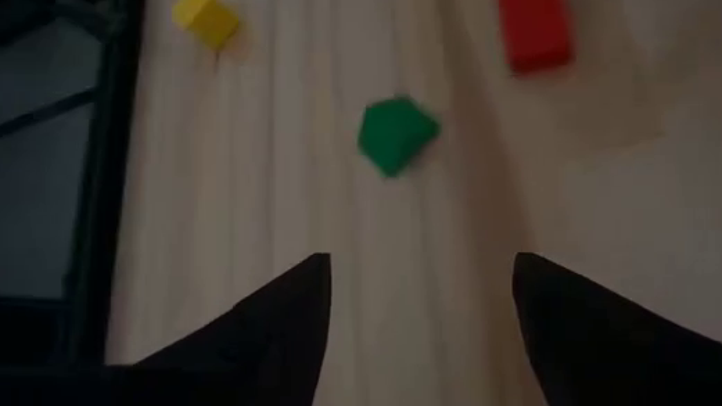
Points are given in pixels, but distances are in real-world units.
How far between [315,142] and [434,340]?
13.4 cm

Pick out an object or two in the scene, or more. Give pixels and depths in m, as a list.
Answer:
- green cube [395, 136]: 0.235 m
- red block [531, 10]: 0.212 m
- yellow cube [205, 14]: 0.316 m

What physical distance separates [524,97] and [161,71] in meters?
0.283

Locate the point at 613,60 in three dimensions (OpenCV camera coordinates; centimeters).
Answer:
(12.0, -6.8, 20.3)

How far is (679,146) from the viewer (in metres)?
0.181

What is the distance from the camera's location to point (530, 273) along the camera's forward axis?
98 millimetres

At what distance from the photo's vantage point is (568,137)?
0.667 ft

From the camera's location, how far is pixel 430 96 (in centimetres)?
24.3

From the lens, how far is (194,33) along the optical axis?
0.325 metres

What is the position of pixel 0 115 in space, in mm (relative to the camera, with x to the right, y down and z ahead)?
(-1774, -432, 2310)

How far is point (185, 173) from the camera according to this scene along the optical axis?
317 mm

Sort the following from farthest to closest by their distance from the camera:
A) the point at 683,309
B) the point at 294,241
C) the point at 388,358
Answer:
the point at 294,241, the point at 388,358, the point at 683,309

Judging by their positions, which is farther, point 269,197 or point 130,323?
point 130,323

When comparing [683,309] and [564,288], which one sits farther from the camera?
[683,309]

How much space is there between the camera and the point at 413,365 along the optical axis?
21.0 cm

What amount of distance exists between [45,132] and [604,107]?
241.1cm

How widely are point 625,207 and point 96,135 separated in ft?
1.180

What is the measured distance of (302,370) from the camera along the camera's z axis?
0.082m
